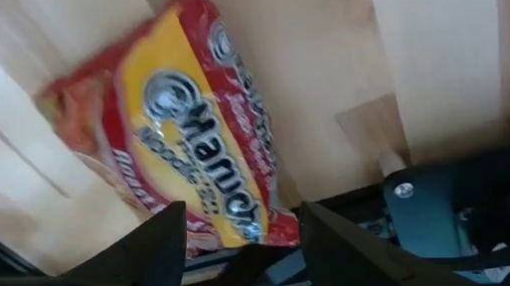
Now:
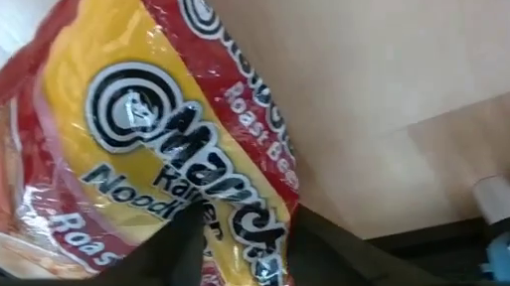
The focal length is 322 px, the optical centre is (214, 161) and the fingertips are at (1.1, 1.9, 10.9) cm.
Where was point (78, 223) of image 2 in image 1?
[128, 160]
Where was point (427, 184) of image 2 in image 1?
[351, 157]
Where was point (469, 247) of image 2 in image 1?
[373, 199]
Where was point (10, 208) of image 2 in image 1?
[93, 139]
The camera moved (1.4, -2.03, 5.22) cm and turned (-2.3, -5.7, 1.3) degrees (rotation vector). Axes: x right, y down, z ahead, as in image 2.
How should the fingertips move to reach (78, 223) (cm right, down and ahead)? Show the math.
Match in image 1: (128, 160)
Lens distortion: small
Corrected for the turn = (128, 160) rotated by (2.3, 5.7, -1.3) degrees = (161, 149)
Parallax in x = 161 - 78 = 83 px
Pixels from centre = 161 - 214 = -53 px
Depth = (focal length * move right - pixels from centre * move ahead) / parallax = (322 * 1.4 - (-53) * 5.22) / 83 = (450.8 - (-276.66)) / 83 = 727.46 / 83 = 8.8 cm
Right of the camera = (x - centre x) * depth / focal length = (78 - 214) * 8.8 / 322 = -3.7 cm
Down from the camera = (y - centre y) * depth / focal length = (223 - 161) * 8.8 / 322 = 1.7 cm
Offset = (right, down, depth) - fingertips = (-3.7, 1.7, 8.8) - (1.1, 1.9, 10.9) = (-4.8, -0.2, -2.1) cm
Would closing now pinch that exact spot? maybe
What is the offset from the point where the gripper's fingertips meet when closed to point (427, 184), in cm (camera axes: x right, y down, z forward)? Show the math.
Match in image 1: (351, 157)
Lens distortion: small
Corrected for the turn = (351, 157) rotated by (2.3, 5.7, -1.3) degrees = (391, 140)
Parallax in y = 140 - 184 = -44 px
Pixels from centre = 140 - 161 = -21 px
Depth = (focal length * move down - pixels from centre * move ahead) / parallax = (322 * (-2.03) - (-21) * 5.22) / (-44) = (-653.66 - (-109.62)) / (-44) = -544.04 / (-44) = 12.4 cm
Right of the camera = (x - centre x) * depth / focal length = (427 - 214) * 12.4 / 322 = 8.2 cm
Down from the camera = (y - centre y) * depth / focal length = (184 - 161) * 12.4 / 322 = 0.9 cm
Offset = (right, down, depth) - fingertips = (8.2, 0.9, 12.4) - (1.1, 1.9, 10.9) = (7.1, -1.0, 1.5) cm
Would closing now pinch that exact spot? no
